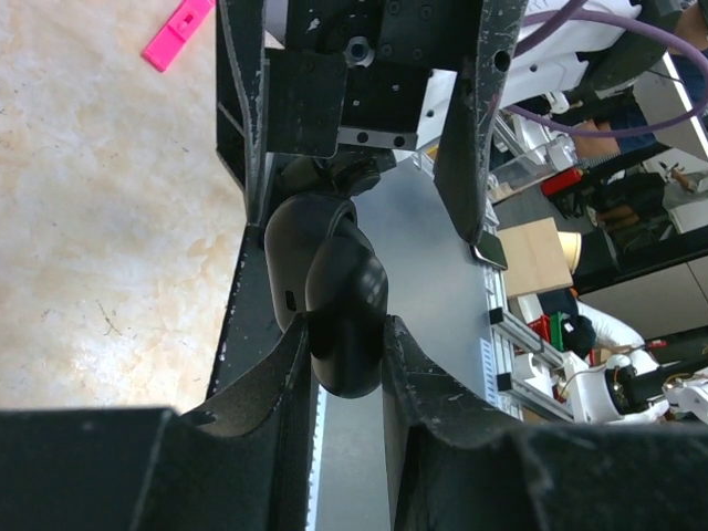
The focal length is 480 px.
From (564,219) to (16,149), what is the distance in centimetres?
551.6

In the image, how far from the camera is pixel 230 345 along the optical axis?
0.43 metres

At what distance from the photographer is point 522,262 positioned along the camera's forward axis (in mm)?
2776

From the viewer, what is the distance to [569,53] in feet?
1.29

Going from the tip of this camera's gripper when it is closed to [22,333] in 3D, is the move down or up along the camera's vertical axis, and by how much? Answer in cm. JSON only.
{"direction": "down", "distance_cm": 2.6}

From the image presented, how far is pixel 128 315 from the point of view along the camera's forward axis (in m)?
0.37

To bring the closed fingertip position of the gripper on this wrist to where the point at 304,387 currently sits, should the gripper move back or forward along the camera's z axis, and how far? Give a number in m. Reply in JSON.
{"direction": "back", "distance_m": 0.040}

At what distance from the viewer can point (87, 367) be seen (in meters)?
0.33

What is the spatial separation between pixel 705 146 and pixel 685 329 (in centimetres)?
431.0

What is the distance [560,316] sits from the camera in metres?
2.86

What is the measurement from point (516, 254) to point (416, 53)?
2.75 m

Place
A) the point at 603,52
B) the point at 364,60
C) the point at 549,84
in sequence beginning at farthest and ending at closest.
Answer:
the point at 549,84 > the point at 603,52 > the point at 364,60

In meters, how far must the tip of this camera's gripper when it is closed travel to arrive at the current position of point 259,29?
0.12

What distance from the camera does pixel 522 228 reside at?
285.3 cm

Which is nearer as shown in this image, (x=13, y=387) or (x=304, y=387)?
(x=304, y=387)

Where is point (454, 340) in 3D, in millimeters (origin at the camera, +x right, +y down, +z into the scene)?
(154, 115, 737)

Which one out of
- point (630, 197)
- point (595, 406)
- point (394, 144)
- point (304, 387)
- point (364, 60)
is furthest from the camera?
point (630, 197)

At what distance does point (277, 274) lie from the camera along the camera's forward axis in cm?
14.5

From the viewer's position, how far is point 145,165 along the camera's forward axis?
0.43 m

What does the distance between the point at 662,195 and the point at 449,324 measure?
4.57 m

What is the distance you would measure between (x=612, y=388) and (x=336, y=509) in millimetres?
708

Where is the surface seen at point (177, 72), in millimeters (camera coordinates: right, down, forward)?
(-188, -205, 504)

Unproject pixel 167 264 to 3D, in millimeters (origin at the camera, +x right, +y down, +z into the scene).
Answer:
(-162, 0, 413)

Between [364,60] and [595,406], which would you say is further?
[595,406]

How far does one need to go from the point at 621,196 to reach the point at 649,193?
0.38 metres

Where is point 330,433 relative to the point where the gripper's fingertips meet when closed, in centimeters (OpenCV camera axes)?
(-2.3, 14.8, 32.8)
